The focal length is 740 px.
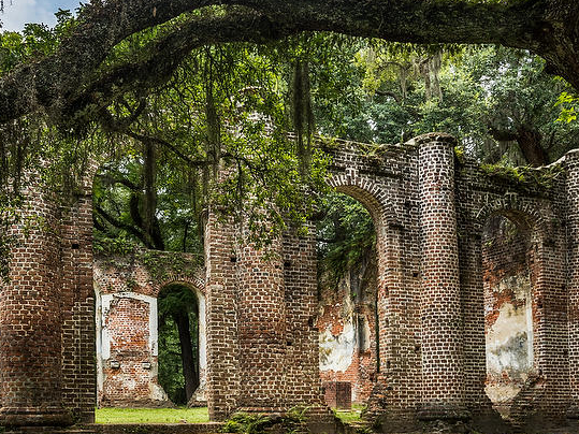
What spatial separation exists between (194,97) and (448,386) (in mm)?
8368

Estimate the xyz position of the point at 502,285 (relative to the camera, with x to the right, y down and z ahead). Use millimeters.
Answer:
(5532, 1772, 19345)

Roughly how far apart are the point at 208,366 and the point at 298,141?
16.8 feet

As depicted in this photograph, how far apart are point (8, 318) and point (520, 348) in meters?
12.6

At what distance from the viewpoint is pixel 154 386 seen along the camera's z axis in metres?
22.1

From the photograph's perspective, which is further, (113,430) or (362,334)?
(362,334)

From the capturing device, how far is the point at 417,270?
1524 centimetres

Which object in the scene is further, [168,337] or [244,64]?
[168,337]

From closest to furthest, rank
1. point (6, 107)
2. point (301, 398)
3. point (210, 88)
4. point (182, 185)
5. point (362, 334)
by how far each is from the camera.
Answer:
point (6, 107) < point (210, 88) < point (182, 185) < point (301, 398) < point (362, 334)

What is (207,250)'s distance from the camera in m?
13.3

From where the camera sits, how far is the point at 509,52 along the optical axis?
22871 millimetres

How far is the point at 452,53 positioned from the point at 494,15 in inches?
46.9

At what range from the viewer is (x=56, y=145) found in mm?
8690

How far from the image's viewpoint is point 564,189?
17.5 m

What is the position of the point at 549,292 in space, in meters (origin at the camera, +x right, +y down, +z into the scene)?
(5.87, 1.71, 16.78)

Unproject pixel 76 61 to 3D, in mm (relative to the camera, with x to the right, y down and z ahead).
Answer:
(-1890, -1380, 6612)

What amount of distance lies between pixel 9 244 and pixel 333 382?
13.8m

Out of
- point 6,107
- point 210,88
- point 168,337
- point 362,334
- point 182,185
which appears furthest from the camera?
point 168,337

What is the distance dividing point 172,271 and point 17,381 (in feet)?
36.8

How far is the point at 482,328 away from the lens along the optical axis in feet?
51.6

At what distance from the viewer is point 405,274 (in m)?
15.1

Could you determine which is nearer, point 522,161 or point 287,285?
point 287,285

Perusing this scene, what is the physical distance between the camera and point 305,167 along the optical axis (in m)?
10.0
